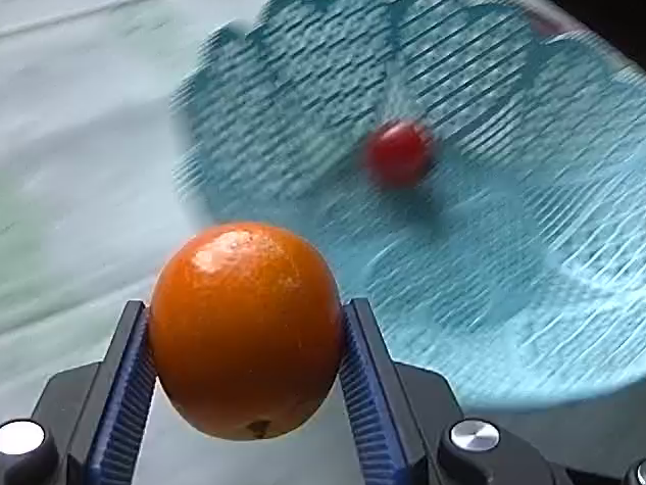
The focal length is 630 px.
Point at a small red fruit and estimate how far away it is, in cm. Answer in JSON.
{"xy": [399, 153], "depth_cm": 25.6}
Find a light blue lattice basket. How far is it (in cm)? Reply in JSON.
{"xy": [540, 300], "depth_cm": 22.7}
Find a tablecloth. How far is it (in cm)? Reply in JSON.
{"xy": [9, 137], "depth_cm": 27.8}
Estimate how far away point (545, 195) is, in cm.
26.6
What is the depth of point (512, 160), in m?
0.281
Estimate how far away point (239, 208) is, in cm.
21.3
